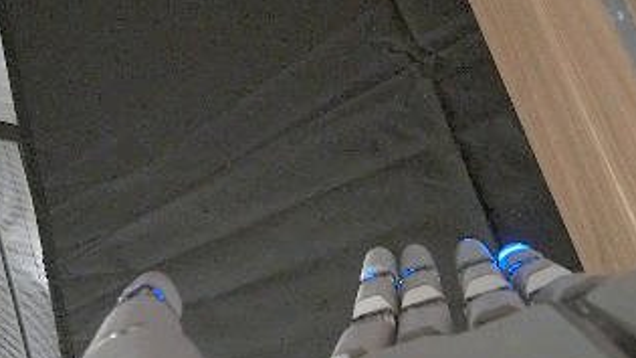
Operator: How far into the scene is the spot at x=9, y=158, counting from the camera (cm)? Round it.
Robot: 172 cm
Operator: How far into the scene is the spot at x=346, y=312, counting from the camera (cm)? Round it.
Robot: 65 cm
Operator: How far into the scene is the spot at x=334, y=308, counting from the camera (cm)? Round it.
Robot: 66 cm
